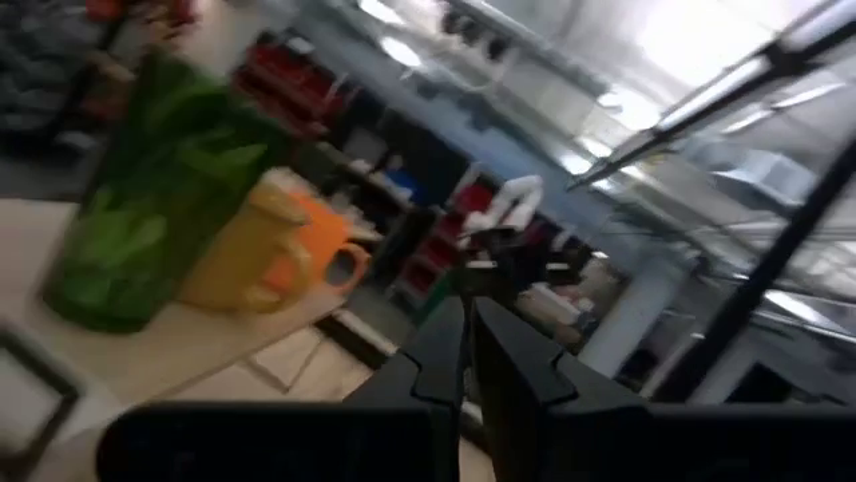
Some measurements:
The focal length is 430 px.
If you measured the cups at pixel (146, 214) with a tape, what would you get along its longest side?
about 158 mm
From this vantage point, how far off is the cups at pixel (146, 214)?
about 239 mm
